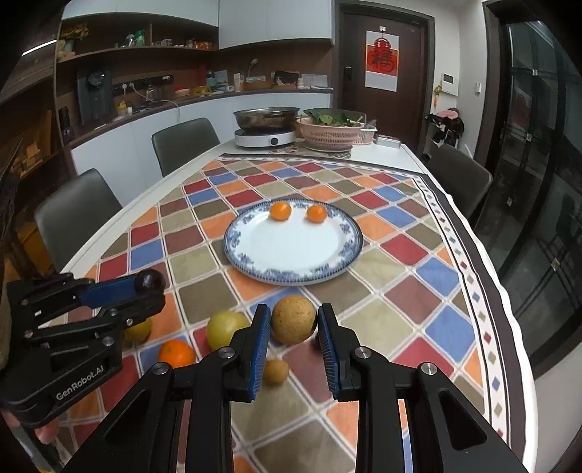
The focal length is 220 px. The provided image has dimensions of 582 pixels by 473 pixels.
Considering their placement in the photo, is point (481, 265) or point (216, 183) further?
point (216, 183)

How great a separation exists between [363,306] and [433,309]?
0.101 meters

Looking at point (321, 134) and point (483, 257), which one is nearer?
point (483, 257)

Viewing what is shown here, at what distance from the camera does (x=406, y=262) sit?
0.317 m

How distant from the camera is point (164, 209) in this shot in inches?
17.73

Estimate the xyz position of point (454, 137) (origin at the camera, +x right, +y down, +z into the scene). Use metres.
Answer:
(1.408, -0.999, 1.420)

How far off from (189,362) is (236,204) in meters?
0.337

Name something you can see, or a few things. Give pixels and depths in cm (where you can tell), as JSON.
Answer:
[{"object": "small tan fruit", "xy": [276, 370], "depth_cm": 18.1}, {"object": "plate", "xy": [342, 265], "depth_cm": 29.2}, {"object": "tan round fruit", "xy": [294, 319], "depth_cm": 11.3}, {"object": "yellow pear", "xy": [140, 329]}, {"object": "yellow-green fruit", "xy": [226, 327], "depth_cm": 19.6}]

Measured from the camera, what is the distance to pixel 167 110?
3.260 ft

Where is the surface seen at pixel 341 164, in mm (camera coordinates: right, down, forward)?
(144, -263, 639)

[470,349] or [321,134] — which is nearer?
[470,349]

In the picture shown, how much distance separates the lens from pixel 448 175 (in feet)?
1.960

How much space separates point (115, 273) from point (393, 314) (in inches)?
17.04

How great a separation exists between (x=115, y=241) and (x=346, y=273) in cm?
45.2

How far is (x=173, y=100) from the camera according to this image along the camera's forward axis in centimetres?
127.1

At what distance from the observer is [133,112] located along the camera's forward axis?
3.303ft

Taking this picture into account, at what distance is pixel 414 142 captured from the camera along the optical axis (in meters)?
1.917

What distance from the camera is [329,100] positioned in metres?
1.559
